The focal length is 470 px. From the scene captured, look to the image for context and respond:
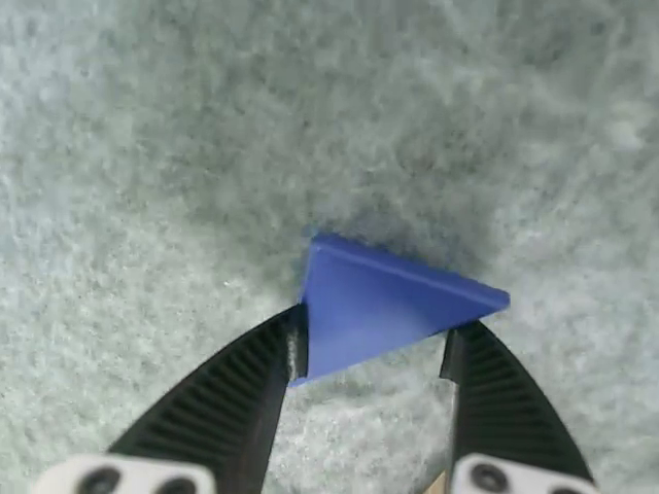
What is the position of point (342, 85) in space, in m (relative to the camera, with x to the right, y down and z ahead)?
(0.004, -0.035, 0.105)

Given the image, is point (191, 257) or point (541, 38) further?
point (191, 257)

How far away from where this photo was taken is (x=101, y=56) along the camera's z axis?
0.11 m

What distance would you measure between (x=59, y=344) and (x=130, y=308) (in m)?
0.04

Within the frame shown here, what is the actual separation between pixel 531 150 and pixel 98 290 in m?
0.13

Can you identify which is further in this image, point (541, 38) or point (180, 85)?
point (180, 85)

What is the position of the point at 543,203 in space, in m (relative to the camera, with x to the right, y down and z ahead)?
(0.049, -0.008, 0.106)

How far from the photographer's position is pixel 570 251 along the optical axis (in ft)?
0.36

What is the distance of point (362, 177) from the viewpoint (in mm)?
112

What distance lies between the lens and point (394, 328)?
0.11 m

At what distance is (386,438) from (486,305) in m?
0.06

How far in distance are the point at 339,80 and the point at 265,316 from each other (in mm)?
69

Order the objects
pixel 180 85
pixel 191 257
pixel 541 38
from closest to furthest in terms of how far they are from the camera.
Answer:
pixel 541 38 → pixel 180 85 → pixel 191 257

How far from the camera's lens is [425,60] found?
0.10 meters

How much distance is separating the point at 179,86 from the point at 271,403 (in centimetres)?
7.7

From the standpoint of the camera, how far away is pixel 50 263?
0.15 m

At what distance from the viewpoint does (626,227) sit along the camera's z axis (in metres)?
0.10

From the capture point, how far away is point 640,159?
9.7 centimetres

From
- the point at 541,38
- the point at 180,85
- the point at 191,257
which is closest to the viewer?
the point at 541,38

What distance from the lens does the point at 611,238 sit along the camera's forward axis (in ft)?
0.35

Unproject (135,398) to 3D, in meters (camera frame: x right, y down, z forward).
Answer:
(-0.065, 0.055, 0.163)

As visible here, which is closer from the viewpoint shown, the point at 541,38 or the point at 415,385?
the point at 541,38

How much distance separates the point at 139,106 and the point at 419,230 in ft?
0.25
